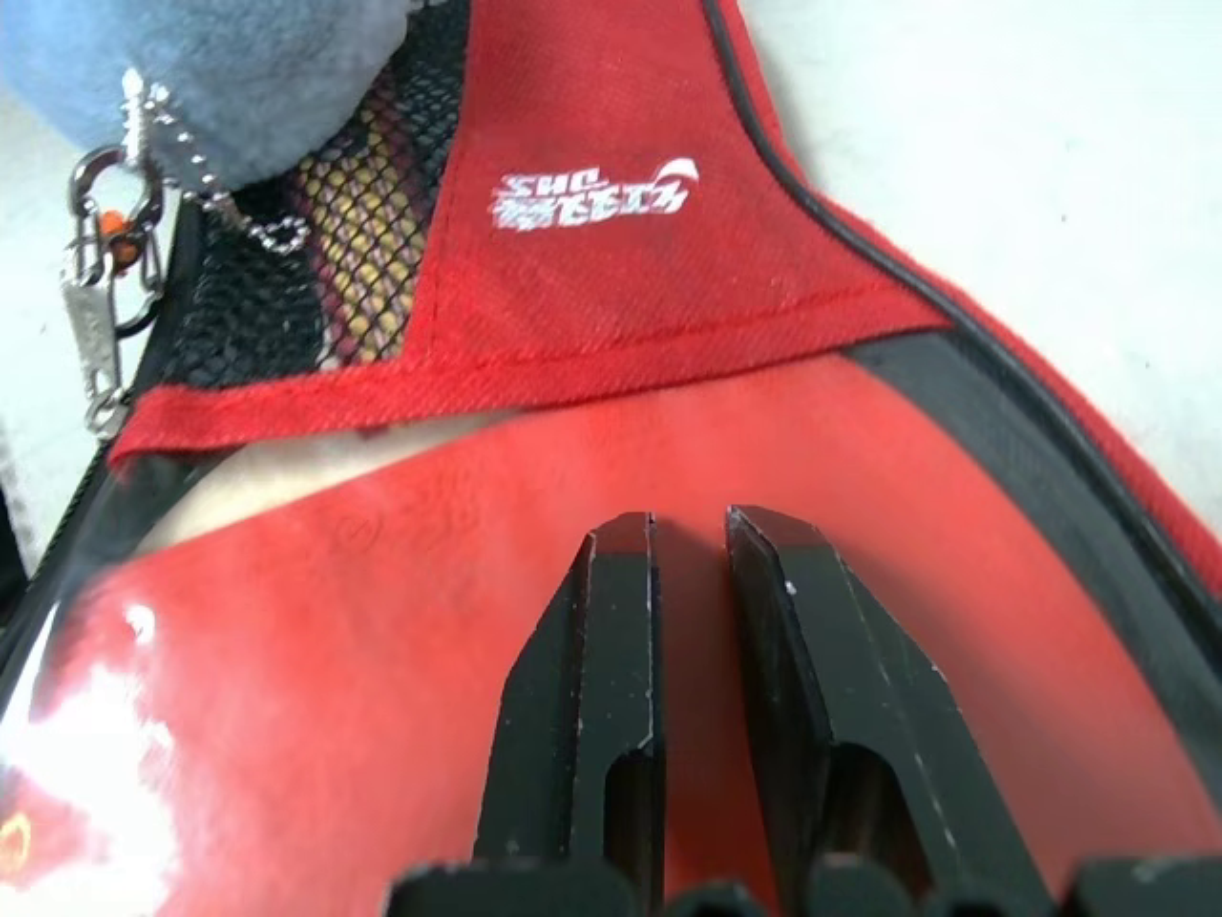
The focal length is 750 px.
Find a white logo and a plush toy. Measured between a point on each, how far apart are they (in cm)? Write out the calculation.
White logo: pixel (569, 199), depth ~ 13.0 cm
Plush toy: pixel (264, 77), depth ~ 12.2 cm
Difference across the image ~ 5.3 cm
Depth difference = 13.0 - 12.2 = 0.8 cm
Total distance = sqrt(difference across the image**2 + depth difference**2) = sqrt(5.3**2 + 0.8**2) = 5.4 cm
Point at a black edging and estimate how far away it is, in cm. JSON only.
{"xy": [1169, 562], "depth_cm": 10.2}
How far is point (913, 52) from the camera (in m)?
0.17
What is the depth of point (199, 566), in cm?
10.4
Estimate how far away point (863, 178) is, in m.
0.15
